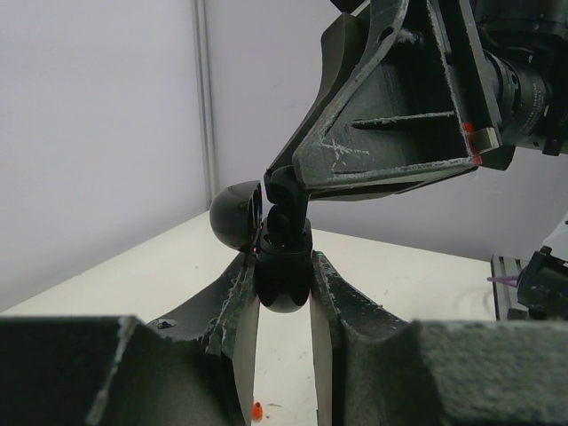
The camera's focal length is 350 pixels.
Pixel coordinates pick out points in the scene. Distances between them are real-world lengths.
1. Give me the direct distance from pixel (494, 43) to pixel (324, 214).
0.676 meters
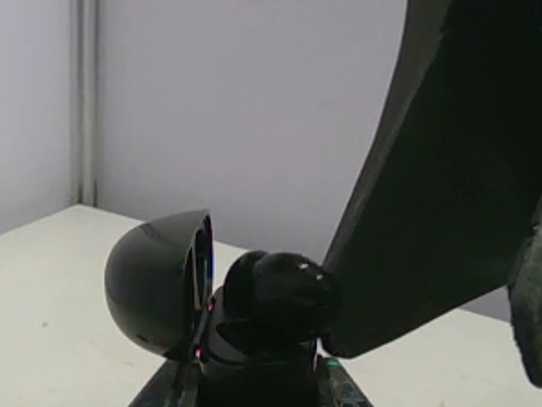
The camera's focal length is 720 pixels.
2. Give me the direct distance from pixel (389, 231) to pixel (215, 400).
0.045 meters
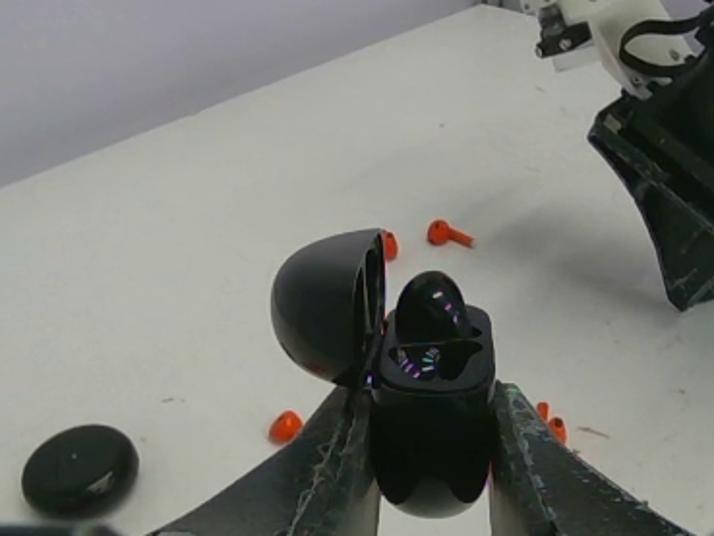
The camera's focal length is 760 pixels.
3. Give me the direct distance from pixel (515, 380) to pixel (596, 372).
0.044 meters
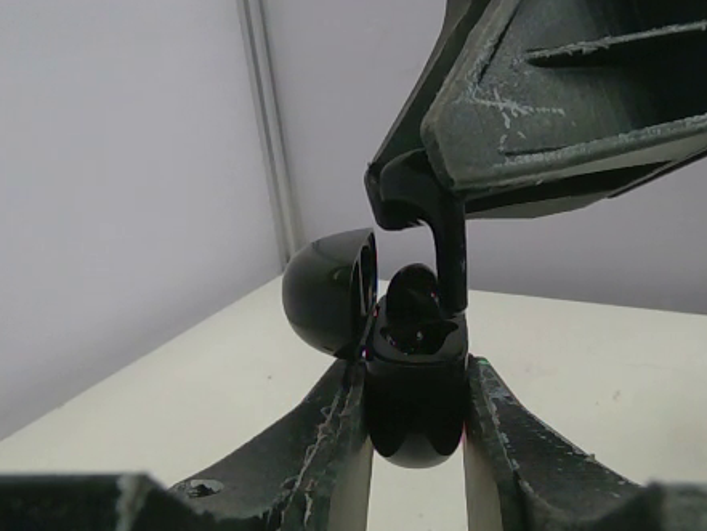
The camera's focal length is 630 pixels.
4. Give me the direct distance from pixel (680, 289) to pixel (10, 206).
0.743 meters
